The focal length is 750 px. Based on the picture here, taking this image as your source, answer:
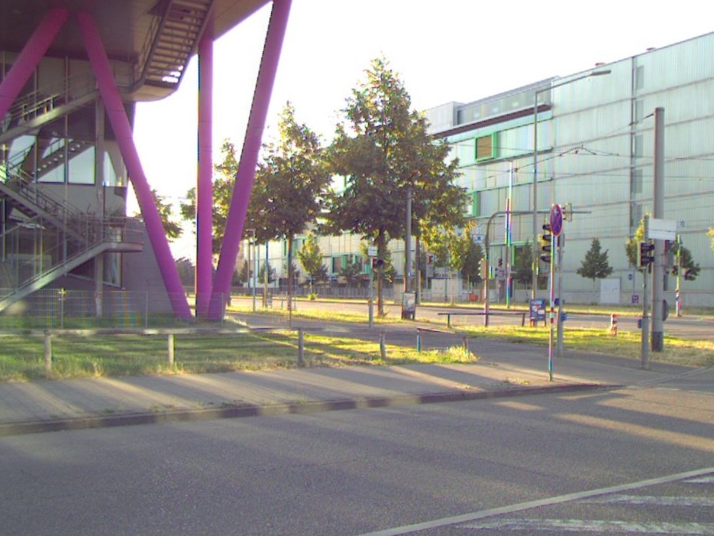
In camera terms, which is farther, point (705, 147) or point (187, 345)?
point (705, 147)

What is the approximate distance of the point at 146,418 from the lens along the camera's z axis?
9.25m

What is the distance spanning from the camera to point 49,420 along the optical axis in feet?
28.5

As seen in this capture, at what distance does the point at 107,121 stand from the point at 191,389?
22821 mm

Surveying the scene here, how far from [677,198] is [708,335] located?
193 ft

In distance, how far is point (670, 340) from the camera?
2232cm

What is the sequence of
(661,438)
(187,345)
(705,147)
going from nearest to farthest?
(661,438) < (187,345) < (705,147)

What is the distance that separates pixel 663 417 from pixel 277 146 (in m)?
44.7

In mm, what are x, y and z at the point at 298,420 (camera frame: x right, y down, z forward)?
(-720, 1819, 9234)

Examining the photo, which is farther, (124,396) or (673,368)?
(673,368)

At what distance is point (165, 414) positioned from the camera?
31.1 feet

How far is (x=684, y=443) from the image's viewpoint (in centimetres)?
793

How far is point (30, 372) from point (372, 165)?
89.6 ft

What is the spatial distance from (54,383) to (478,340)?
558 inches

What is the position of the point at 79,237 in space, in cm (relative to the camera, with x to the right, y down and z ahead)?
(-1215, -126, 3255)

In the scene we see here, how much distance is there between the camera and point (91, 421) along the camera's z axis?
8854mm

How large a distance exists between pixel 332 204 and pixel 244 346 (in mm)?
22050

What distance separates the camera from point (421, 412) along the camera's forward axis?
9916mm

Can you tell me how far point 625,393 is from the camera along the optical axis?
1224 centimetres

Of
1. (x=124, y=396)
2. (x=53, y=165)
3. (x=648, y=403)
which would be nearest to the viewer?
(x=124, y=396)

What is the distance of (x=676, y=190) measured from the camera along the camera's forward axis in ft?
258

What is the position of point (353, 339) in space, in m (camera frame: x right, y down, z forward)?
(-0.11, 1.96, 21.25)
